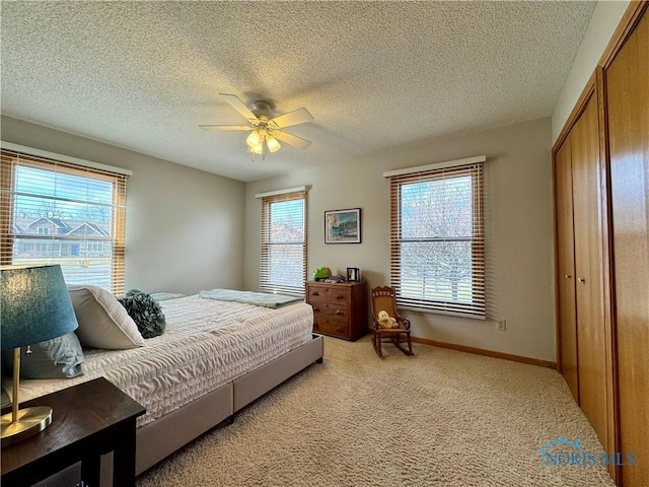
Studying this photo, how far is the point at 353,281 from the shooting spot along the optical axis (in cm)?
380

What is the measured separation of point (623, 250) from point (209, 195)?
481 centimetres

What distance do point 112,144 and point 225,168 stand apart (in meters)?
1.48

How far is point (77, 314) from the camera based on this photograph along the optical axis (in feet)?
4.98

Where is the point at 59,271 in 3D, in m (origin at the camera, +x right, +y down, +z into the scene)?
(-0.90, 0.09, 0.92)

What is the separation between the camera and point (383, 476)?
4.67 ft

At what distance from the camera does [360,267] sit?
12.9 feet

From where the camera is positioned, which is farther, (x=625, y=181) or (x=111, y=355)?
(x=111, y=355)

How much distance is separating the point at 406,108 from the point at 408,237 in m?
1.59

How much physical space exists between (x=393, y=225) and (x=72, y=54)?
3.41m

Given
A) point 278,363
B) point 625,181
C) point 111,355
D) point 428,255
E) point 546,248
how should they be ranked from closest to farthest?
1. point 625,181
2. point 111,355
3. point 278,363
4. point 546,248
5. point 428,255

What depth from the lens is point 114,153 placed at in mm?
3443

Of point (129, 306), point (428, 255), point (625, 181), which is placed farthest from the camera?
point (428, 255)

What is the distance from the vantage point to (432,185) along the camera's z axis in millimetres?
3412

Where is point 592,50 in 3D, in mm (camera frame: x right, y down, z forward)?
(1614, -1163, 1620)

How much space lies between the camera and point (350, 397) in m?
2.18

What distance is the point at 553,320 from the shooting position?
2721 mm

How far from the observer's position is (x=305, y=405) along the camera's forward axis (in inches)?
81.0

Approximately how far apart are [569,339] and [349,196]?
2895mm

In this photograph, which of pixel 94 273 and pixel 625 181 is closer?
pixel 625 181

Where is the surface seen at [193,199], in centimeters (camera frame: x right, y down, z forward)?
(-212, -71, 434)

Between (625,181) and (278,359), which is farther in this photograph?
(278,359)

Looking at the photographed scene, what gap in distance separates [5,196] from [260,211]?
308 cm
